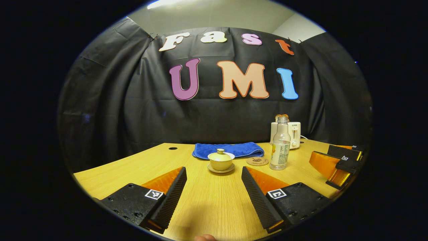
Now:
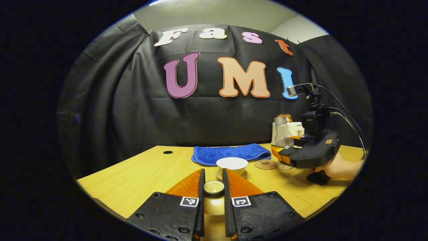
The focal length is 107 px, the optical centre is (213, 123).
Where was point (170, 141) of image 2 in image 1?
[176, 139]
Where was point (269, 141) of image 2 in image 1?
[268, 140]
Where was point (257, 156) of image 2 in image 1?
[249, 153]
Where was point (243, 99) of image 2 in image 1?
[242, 100]
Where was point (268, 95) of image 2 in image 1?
[267, 96]
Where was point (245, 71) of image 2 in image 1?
[244, 73]
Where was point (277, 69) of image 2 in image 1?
[277, 69]
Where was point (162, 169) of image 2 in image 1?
[165, 161]
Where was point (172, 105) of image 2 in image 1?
[177, 106]
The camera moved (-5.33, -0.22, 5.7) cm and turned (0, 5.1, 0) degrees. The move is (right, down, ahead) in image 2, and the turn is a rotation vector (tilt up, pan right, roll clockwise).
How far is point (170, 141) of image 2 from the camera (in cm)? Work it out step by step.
Match in image 1: (176, 139)
Lens distortion: too large to triangulate
Depth by eye ≈ 61.6 cm
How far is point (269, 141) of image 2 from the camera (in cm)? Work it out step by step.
Match in image 1: (268, 140)
Lens distortion: too large to triangulate
Depth by eye ≈ 63.7 cm
